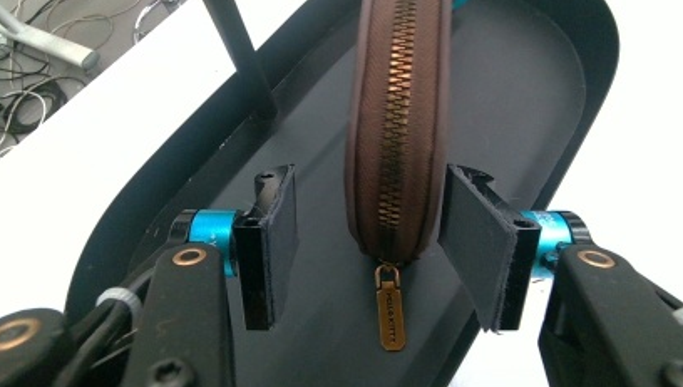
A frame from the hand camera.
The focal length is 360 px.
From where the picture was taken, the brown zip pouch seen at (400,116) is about 11.3cm away.
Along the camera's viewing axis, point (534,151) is 17.7cm out.
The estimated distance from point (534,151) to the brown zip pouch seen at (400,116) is 9.9cm.
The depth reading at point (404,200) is 11.8cm.
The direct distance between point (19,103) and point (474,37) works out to 150.3cm.
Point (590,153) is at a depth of 17.3cm.
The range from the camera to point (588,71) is 18.6cm.
